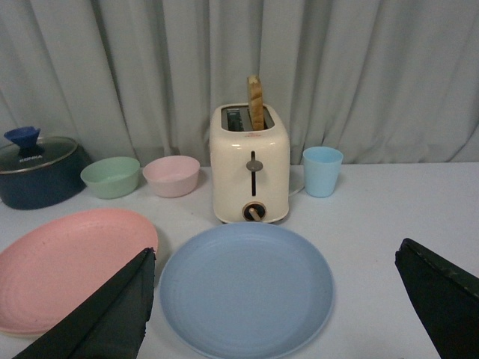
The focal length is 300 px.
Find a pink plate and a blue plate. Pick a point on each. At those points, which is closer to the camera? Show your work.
Pink plate: pixel (60, 262), depth ~ 45.9 cm
Blue plate: pixel (247, 288), depth ~ 41.0 cm
Depths: 41.0 < 45.9
Closer to the camera: blue plate
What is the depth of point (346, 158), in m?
0.720
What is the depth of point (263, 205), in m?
0.495
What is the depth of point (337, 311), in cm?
37.9
